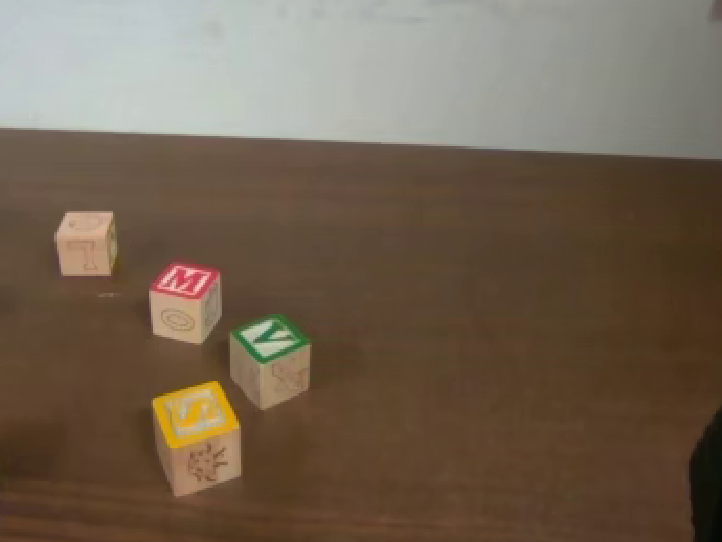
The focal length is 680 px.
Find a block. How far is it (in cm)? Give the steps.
Location: (195, 423)
Endpoints: (184, 389), (211, 484)
Size in the image = √((211 - 184)² + (484 - 389)²) = 99 px
Physical size ≈ 4.1 cm
Depth = focal length × physical size / size in the image = 680 × 4.1 / 99 = 28.2 cm
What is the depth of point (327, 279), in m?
0.434
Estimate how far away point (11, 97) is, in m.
0.614
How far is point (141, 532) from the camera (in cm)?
27.2
